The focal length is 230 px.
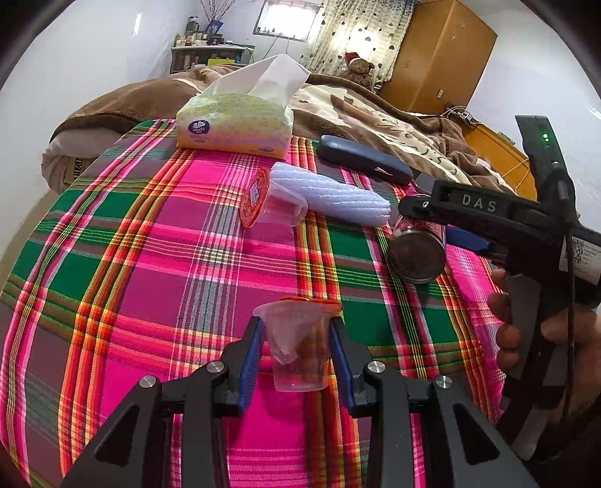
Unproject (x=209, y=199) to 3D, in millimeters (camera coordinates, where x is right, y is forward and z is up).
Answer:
(-74, 179, 54)

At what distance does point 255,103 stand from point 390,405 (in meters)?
0.28

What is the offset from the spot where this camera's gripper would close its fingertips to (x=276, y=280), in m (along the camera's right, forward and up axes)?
(-0.014, 0.018, 0.024)

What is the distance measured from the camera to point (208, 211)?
0.17m

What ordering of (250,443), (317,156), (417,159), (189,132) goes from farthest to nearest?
(417,159) → (317,156) → (189,132) → (250,443)

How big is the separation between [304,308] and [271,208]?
9.1cm

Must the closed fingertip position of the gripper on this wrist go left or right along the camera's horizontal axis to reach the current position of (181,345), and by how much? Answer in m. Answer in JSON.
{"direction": "left", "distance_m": 0.061}

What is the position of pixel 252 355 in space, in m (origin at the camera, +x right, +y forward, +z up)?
(-0.018, 0.087, -0.037)

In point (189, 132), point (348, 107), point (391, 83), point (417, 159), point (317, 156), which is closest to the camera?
point (189, 132)

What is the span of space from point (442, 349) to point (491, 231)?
0.335 ft

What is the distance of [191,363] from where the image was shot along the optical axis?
10.2cm

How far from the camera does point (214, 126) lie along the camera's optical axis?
20.4cm

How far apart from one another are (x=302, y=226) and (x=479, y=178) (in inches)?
41.87

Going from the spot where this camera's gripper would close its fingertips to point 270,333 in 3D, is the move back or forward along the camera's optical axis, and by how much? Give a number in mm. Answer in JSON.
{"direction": "back", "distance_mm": 21}

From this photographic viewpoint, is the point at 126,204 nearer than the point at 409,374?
No

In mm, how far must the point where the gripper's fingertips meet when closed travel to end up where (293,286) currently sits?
28

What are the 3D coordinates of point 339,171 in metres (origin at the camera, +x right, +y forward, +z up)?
(0.051, 0.272, 0.116)

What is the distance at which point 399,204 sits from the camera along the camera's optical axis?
0.571ft

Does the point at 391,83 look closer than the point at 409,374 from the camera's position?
No

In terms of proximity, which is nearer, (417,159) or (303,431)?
(303,431)

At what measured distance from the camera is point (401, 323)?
0.15 meters

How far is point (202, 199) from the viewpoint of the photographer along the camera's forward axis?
0.581ft

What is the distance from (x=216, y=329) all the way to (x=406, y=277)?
0.484 ft

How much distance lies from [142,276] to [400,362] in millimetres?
176

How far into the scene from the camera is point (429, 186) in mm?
327

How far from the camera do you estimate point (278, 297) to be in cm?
14.1

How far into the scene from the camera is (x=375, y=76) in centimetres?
170.7
